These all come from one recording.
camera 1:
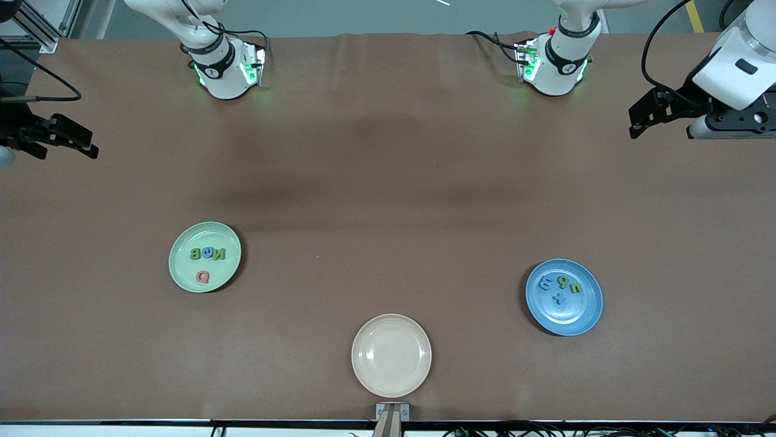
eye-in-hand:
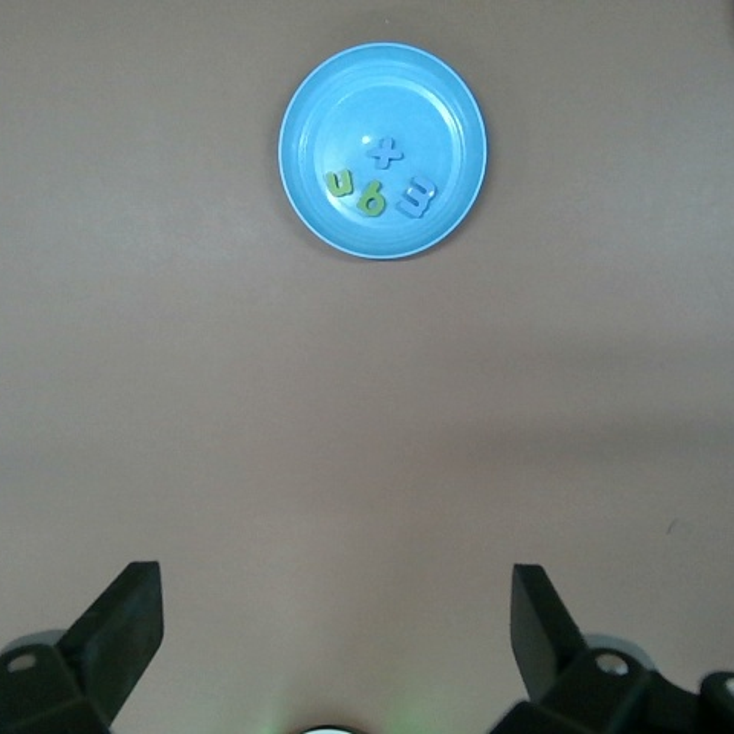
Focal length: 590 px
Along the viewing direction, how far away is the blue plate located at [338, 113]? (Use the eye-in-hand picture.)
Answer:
approx. 0.578 metres
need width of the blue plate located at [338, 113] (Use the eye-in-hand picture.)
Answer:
approx. 0.201 metres
